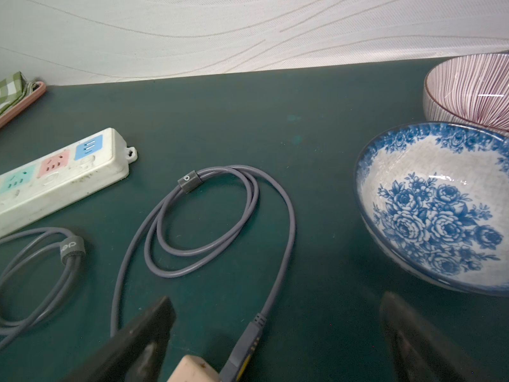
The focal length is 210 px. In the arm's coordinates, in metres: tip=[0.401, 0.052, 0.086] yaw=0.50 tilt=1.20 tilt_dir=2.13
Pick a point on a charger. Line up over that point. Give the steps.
Charger: at (193, 370)
Spot straight below the gripper: (290, 338)
Gap right in the image ≈ -0.054 m
Gap up in the image ≈ -0.018 m
Image right, in the arm's axes = (cos(yaw), sin(yaw)) = (cos(0.50), sin(0.50)) = (0.878, 0.479)
Image up, in the arm's axes = (-sin(yaw), cos(yaw)) = (-0.479, 0.878)
Move = gap right · image right + gap up · image up = -0.054 · (0.878, 0.479) + (-0.018) · (-0.479, 0.878) = (-0.039, -0.042) m
Target = tip + move = (0.401, 0.052) + (-0.039, -0.042) = (0.362, 0.010) m
Distance to move = √((-0.039)² + (-0.042)²) = 0.057 m
Lined up before the move (within 0.02 m)? 0.057 ≥ 0.02, so no
